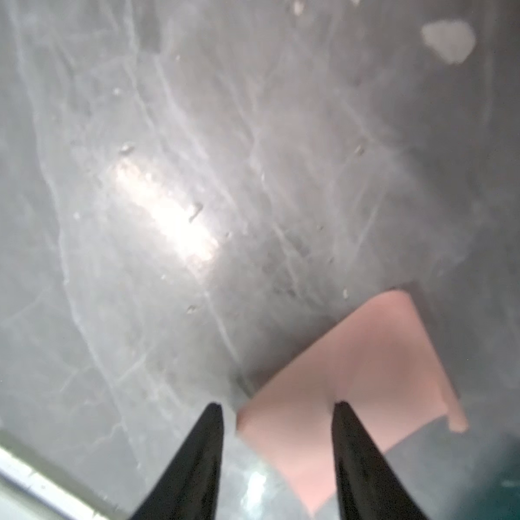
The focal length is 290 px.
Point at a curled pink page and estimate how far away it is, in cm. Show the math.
Location: (371, 365)
Endpoints: (257, 453), (436, 354)
Apparent size = √((436 - 257)² + (453 - 354)²) = 205 px
True size ≈ 7.2 cm
Depth = focal length · true size / apparent size = 290 · 7.2 / 205 = 10.2 cm
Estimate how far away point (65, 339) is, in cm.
9.9
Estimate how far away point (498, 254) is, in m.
0.087
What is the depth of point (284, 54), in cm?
7.4
